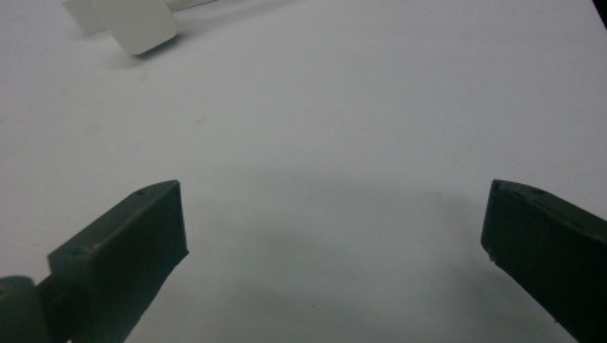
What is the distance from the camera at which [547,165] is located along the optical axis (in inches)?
4.83

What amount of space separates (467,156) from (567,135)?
0.044m

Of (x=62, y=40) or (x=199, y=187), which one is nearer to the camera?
(x=199, y=187)

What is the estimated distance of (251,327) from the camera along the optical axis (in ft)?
0.330

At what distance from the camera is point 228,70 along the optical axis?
7.02 inches

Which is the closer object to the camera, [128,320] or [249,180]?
[128,320]

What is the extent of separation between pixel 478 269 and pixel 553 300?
0.035 meters

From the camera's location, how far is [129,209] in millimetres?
71

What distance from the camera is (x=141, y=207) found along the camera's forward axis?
71 mm

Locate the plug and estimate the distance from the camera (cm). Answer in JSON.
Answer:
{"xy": [136, 26], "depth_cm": 18.2}

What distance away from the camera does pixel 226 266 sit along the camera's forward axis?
0.371 ft

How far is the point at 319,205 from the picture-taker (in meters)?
0.123

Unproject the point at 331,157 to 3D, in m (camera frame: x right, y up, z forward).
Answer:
(0.012, 0.006, 0.136)

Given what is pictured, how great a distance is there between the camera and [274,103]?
15.9 centimetres

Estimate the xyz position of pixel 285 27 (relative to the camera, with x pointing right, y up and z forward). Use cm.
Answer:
(-1.1, 9.1, 19.7)

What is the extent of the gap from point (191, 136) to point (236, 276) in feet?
0.246

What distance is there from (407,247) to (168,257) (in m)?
0.078
